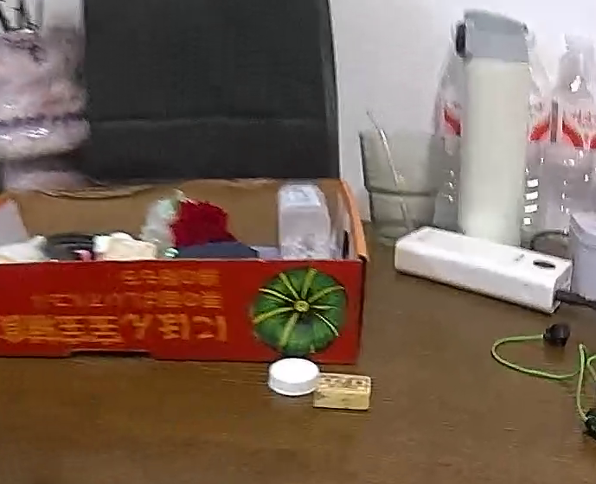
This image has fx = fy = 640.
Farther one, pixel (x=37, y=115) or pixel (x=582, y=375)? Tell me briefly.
Probably pixel (x=37, y=115).

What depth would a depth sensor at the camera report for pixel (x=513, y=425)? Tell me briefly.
Approximately 33.8 centimeters.

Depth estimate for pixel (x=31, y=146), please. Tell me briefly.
It's about 65.1 centimeters away.

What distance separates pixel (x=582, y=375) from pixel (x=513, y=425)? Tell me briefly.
That's roughly 8.8 centimeters.

